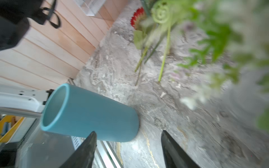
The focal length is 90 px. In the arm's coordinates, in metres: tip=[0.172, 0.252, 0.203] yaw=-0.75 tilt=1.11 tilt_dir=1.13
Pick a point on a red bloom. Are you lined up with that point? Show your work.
Red bloom: at (136, 19)
Spot straight below the gripper: (167, 139)
Gap right in the picture ~ -0.016 m
Gap up in the picture ~ 0.417 m
Picture right, in the arm's axes = (cos(yaw), sin(yaw)) = (cos(-0.75), sin(-0.75)) = (0.732, -0.682)
Picture up, in the arm's axes = (-sin(yaw), cos(yaw)) = (0.682, 0.732)
Move = gap right * picture right + gap up * picture up = -0.016 * (0.732, -0.682) + 0.417 * (0.682, 0.732) = (0.273, 0.316) m
New position = tip + move = (0.172, 0.252) + (0.273, 0.316) = (0.445, 0.568) m
Distance to move = sqrt(0.273**2 + 0.316**2) = 0.418 m
Lined up (within 0.02 m)? 0.418 >= 0.02, so no
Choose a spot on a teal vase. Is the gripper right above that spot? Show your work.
Teal vase: at (89, 112)
Spot straight below the gripper: (167, 139)
Gap right in the picture ~ -0.080 m
Gap up in the picture ~ 0.036 m
Picture right, in the arm's axes = (cos(yaw), sin(yaw)) = (cos(-0.75), sin(-0.75)) = (0.732, -0.682)
Picture up, in the arm's axes = (-sin(yaw), cos(yaw)) = (0.682, 0.732)
Move = gap right * picture right + gap up * picture up = -0.080 * (0.732, -0.682) + 0.036 * (0.682, 0.732) = (-0.034, 0.081) m
New position = tip + move = (0.172, 0.252) + (-0.034, 0.081) = (0.138, 0.333) m
Distance to move = sqrt((-0.034)**2 + 0.081**2) = 0.088 m
Lined up (within 0.02 m)? 0.088 >= 0.02, so no
